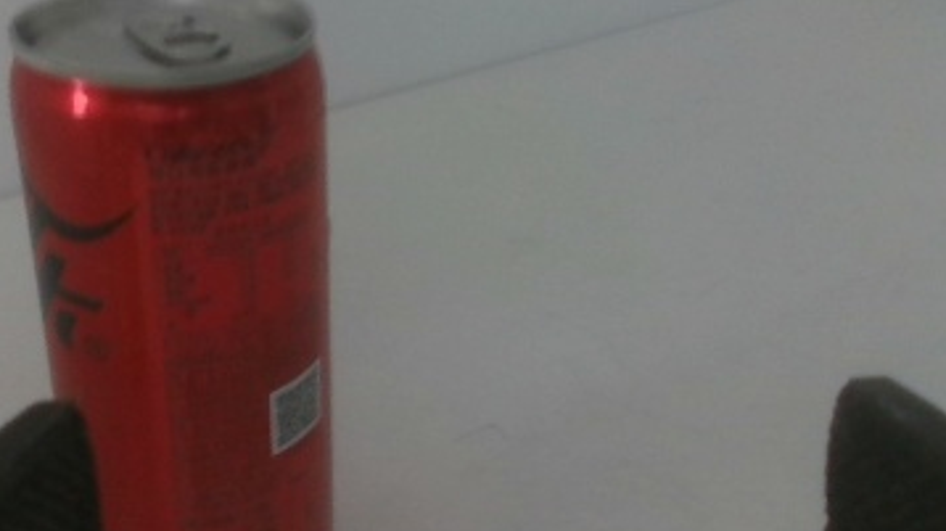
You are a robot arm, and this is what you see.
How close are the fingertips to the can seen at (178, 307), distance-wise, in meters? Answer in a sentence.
The can seen at (178, 307) is located 0.109 meters from the end effector's fingertips.
